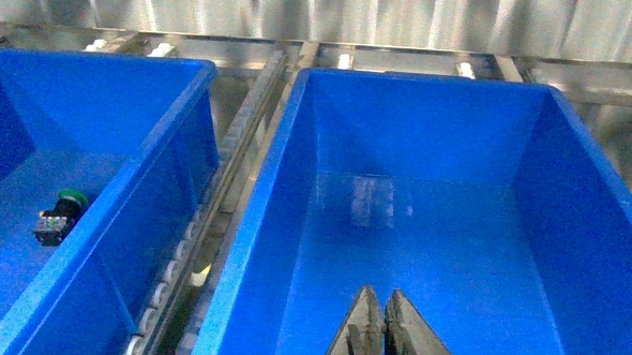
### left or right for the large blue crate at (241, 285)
Left.

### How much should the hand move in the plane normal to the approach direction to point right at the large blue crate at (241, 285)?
Left 3.3in / down 5.7in.

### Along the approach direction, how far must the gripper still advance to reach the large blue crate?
6.8in.

